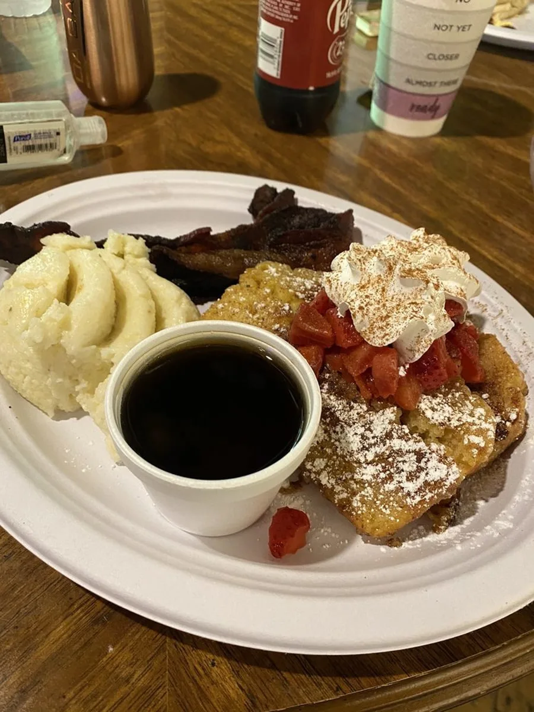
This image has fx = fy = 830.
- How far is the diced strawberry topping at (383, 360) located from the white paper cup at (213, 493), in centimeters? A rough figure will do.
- Just about 9cm.
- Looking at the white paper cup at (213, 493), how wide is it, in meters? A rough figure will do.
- About 0.07m.
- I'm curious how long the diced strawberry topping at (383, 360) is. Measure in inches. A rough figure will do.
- I'd guess 3in.
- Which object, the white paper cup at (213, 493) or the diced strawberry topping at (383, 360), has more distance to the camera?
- The diced strawberry topping is further.
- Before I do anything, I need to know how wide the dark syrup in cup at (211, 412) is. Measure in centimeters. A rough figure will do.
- The dark syrup in cup at (211, 412): about 7cm.
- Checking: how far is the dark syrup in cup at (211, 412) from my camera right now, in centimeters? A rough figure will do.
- 30cm, roughly.
